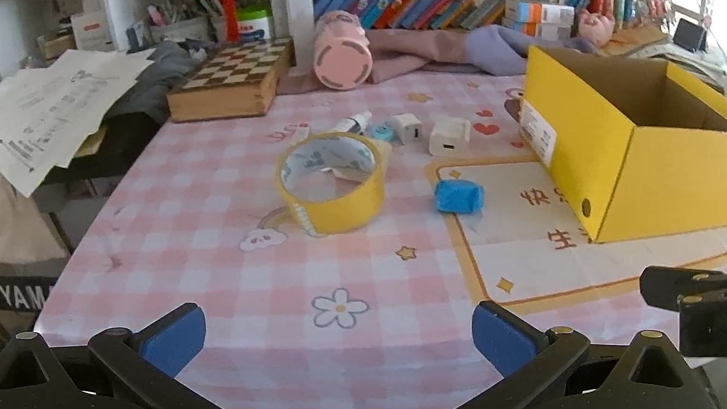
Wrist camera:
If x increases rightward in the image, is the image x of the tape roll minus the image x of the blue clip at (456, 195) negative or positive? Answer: negative
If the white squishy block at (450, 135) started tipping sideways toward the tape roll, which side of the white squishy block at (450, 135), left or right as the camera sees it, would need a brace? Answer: left
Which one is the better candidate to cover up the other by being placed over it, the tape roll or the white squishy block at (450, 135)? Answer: the tape roll
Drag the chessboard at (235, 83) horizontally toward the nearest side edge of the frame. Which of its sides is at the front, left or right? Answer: left
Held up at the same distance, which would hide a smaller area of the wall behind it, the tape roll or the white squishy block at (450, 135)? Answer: the white squishy block
